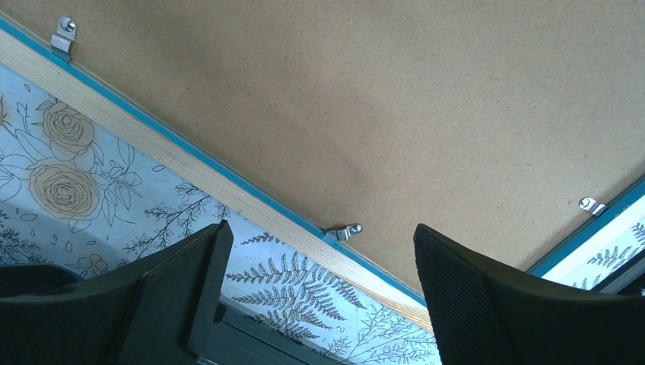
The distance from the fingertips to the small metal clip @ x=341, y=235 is 0.051 m.
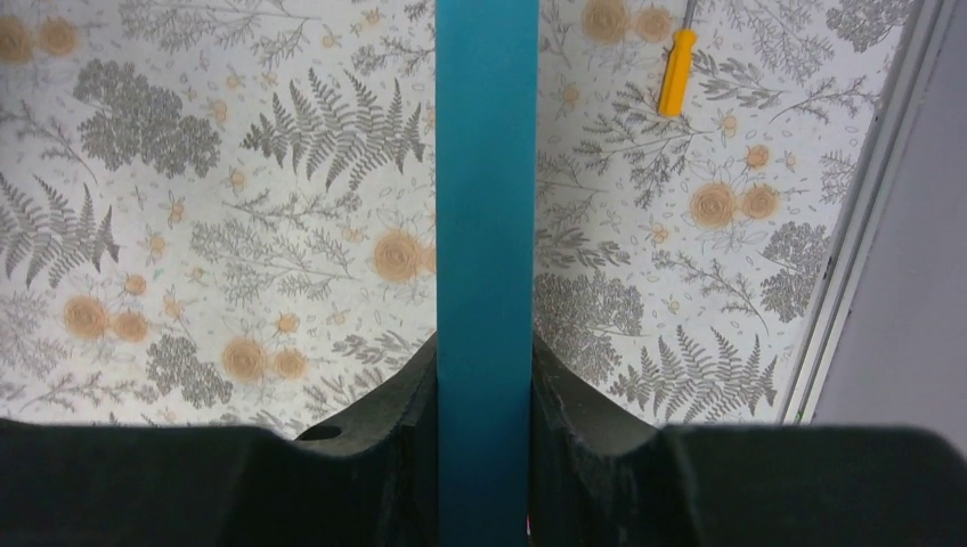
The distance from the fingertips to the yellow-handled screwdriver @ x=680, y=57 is 0.354 m.
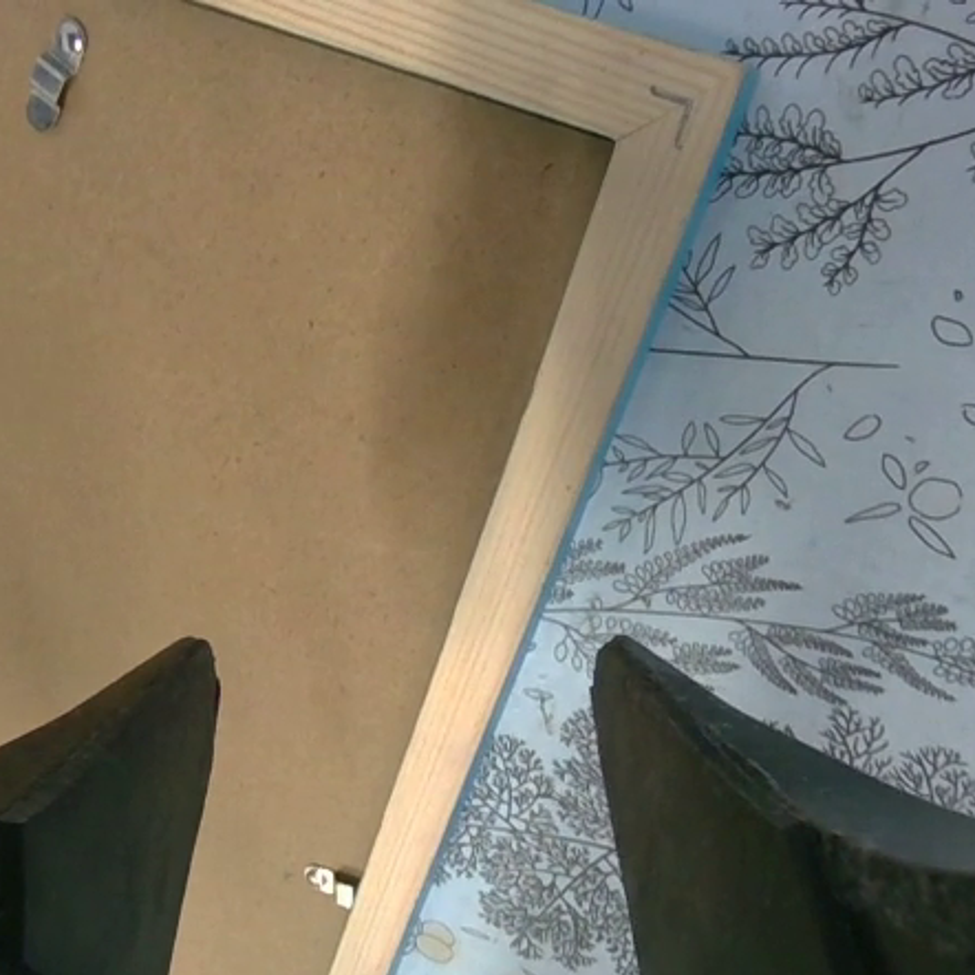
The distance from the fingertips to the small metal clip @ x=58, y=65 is 0.139 m.
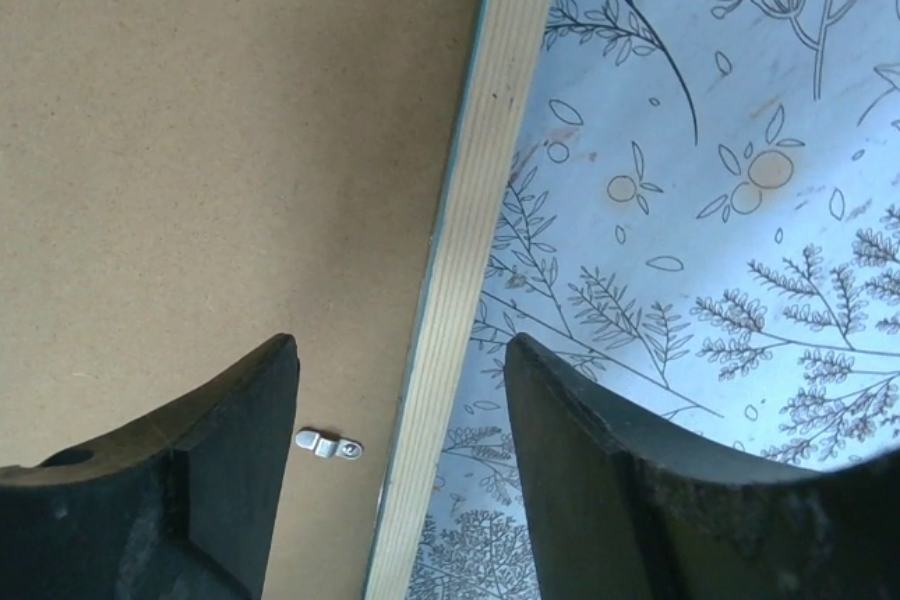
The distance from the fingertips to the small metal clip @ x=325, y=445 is 0.077 m.
